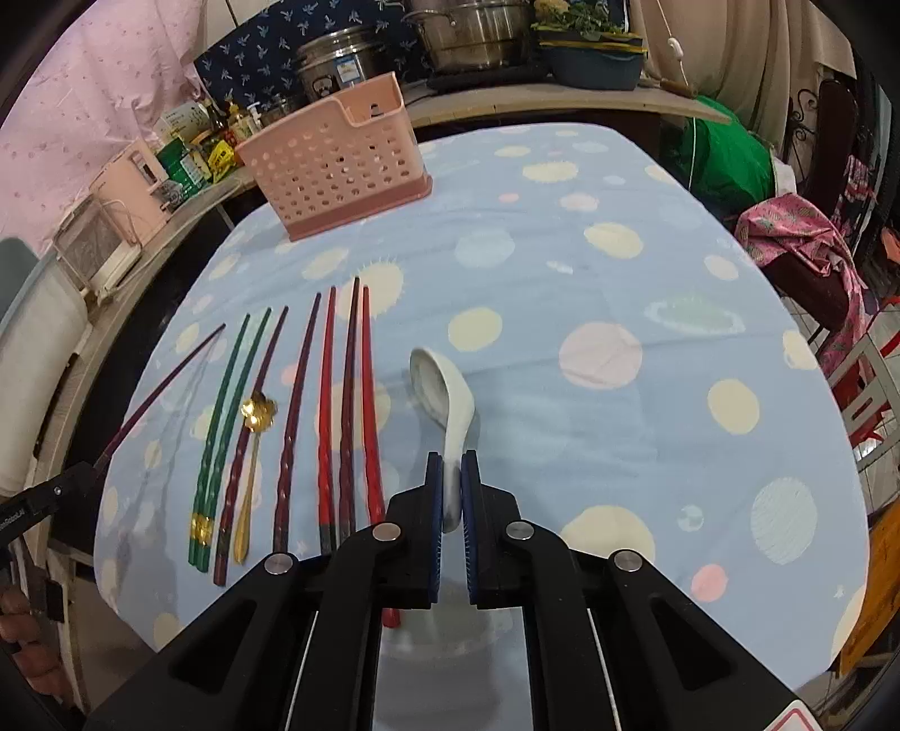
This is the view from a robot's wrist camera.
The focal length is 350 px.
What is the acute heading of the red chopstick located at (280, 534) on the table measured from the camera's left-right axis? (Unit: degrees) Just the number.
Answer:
86
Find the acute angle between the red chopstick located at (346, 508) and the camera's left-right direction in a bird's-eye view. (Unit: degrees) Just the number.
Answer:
84
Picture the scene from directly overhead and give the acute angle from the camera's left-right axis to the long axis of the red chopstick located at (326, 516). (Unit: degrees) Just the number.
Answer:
89
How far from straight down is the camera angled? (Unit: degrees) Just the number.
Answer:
38
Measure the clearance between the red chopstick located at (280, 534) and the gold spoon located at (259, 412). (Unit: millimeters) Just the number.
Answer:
15
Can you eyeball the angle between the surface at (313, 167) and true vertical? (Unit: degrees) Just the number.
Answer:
1
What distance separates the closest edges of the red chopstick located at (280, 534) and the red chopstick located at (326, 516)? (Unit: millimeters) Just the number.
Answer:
19
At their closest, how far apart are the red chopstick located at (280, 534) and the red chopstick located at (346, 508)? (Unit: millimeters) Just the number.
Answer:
32
